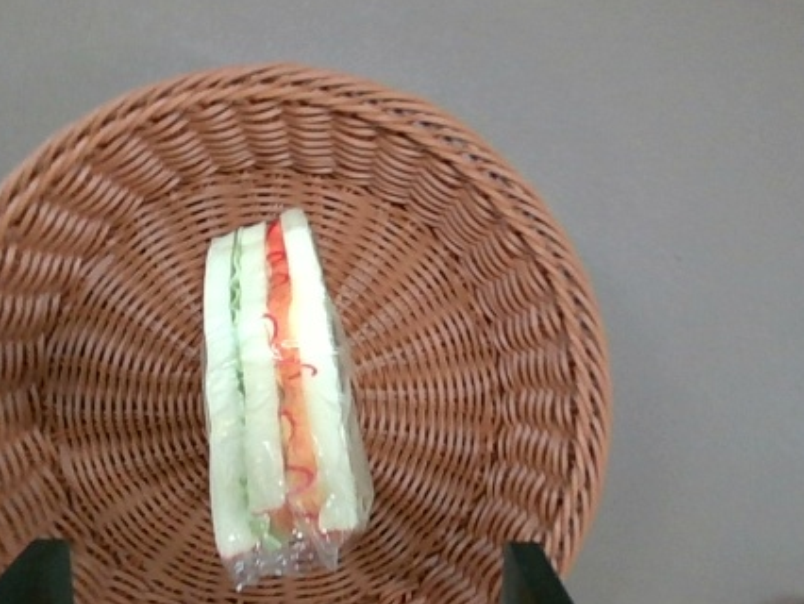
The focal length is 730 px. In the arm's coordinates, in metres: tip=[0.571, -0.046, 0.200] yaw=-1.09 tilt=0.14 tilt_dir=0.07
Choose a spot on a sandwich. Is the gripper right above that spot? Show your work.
Sandwich: at (282, 404)
Where the gripper would land: (295, 467)
Error right in the picture ≈ -0.005 m
Error up in the picture ≈ 0.019 m
Picture right, in the arm's axes = (cos(yaw), sin(yaw)) = (cos(-1.09), sin(-1.09)) = (0.462, -0.887)
Picture up, in the arm's axes = (-sin(yaw), cos(yaw)) = (0.887, 0.462)
Move = error right × picture right + error up × picture up = -0.005 × (0.462, -0.887) + 0.019 × (0.887, 0.462) = (0.015, 0.013) m
New position = tip + move = (0.571, -0.046) + (0.015, 0.013) = (0.586, -0.033) m
Length of the move = √(0.015² + 0.013²) = 0.01985 m
Lined up (within 0.02 m)? 0.01985 < 0.02, so yes
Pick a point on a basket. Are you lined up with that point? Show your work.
Basket: at (78, 329)
Where the gripper would land: (295, 467)
Error right in the picture ≈ -0.102 m
Error up in the picture ≈ 0.042 m
Picture right, in the arm's axes = (cos(yaw), sin(yaw)) = (cos(-1.09), sin(-1.09)) = (0.462, -0.887)
Picture up, in the arm's axes = (-sin(yaw), cos(yaw)) = (0.887, 0.462)
Move = error right × picture right + error up × picture up = -0.102 × (0.462, -0.887) + 0.042 × (0.887, 0.462) = (-0.010, 0.110) m
New position = tip + move = (0.571, -0.046) + (-0.010, 0.110) = (0.561, 0.064) m
Length of the move = √((-0.010)² + 0.110²) = 0.110 m
Lined up (within 0.02 m)? 0.110 ≥ 0.02, so no
